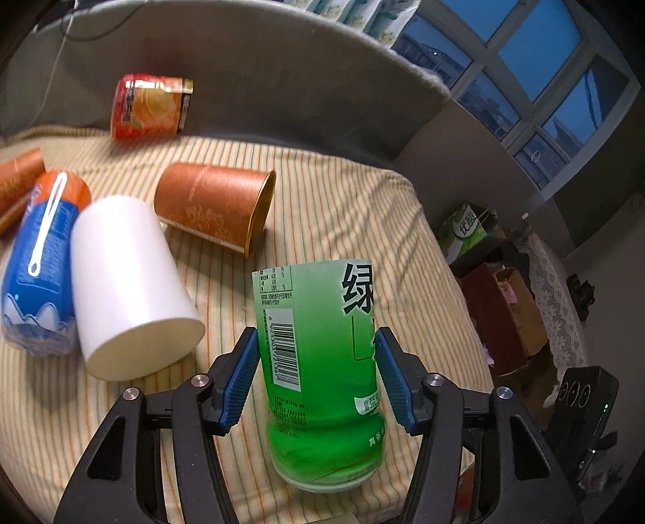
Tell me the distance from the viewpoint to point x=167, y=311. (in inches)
Somewhere near 3.6 in.
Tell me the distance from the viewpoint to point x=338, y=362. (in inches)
Somewhere near 3.7 in.
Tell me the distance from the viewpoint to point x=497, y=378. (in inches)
Somewhere near 19.6 in.
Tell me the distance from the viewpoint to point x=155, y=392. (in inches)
Somewhere near 4.6 in.
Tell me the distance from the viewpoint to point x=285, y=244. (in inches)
Somewhere near 8.9 in.
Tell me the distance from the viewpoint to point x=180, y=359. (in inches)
Somewhere near 5.4 in.
